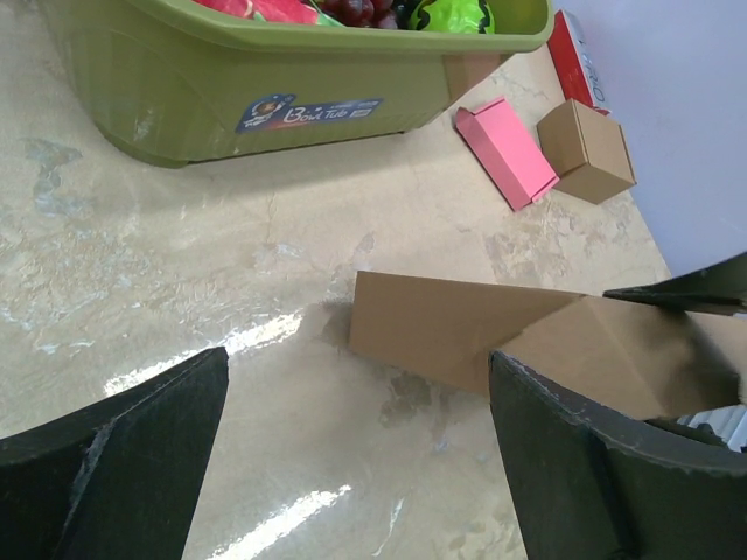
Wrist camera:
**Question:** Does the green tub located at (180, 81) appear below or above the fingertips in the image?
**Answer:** above

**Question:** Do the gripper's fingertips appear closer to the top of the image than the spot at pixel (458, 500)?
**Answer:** yes

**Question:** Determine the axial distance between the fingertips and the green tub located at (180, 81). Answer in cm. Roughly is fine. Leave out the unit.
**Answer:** 16

